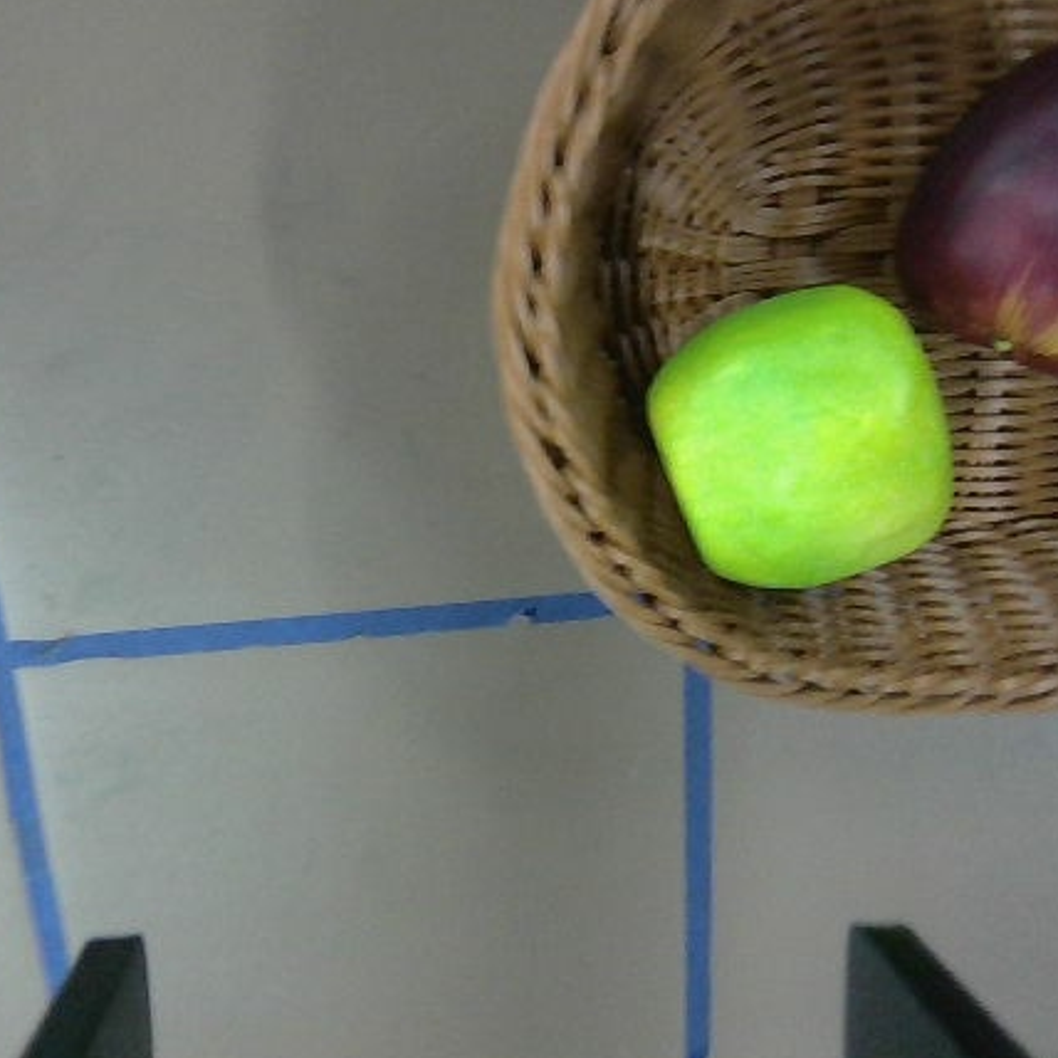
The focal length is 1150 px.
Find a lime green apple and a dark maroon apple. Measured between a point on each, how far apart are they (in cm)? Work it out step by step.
Lime green apple: at (799, 423), depth ≈ 29.2 cm
Dark maroon apple: at (1046, 226), depth ≈ 29.3 cm
Offset across the image ≈ 8.2 cm
Depth offset = 29.3 - 29.2 = 0.1 cm
Total distance = sqrt(offset across the image^2 + depth offset^2) = sqrt(8.2^2 + 0.1^2) = 8.2 cm
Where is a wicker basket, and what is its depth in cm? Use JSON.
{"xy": [742, 110], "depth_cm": 33.3}
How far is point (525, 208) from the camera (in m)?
0.282
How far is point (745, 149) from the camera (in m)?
0.336
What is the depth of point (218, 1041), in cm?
43.5
